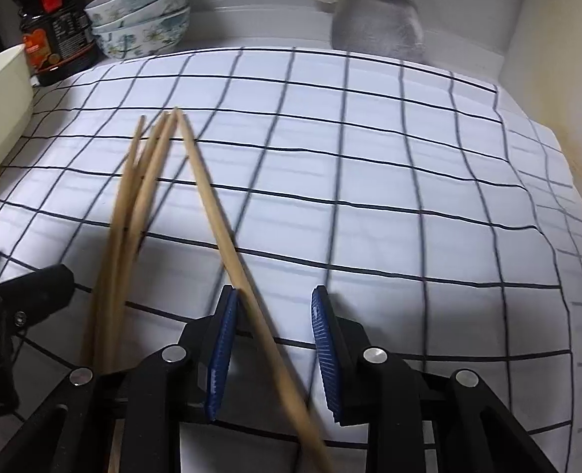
direct distance the dark bottle near 47,21–the spot at pixel 74,0 = 4.4 cm
the dark bottle near 47,21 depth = 21.0 cm
farther from camera (the spot at pixel 167,117 vs the spot at pixel 211,206) = the spot at pixel 167,117
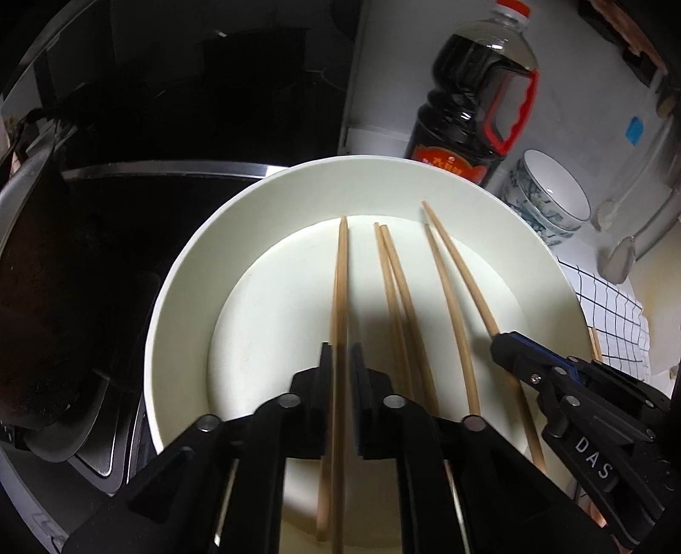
direct distance the spot at pixel 247,326–the spot at pixel 376,124 = 28.5 cm
the chopstick near 342,277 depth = 18.7 cm
farther from camera (the spot at pixel 361,427 vs the white round plate near 192,256) = the white round plate near 192,256
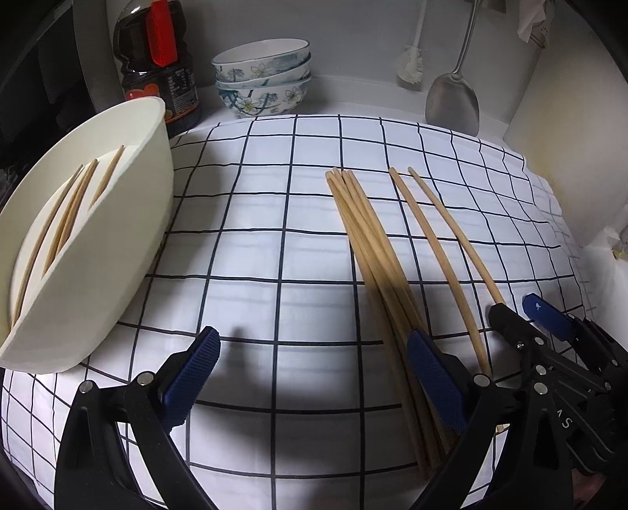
direct distance the cream tub near 117,242–the white brush near 409,66 = 39.8 cm
the white brush near 409,66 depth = 24.5 cm
farther from camera (the metal spatula near 450,102 vs the cream tub near 117,242) = the metal spatula
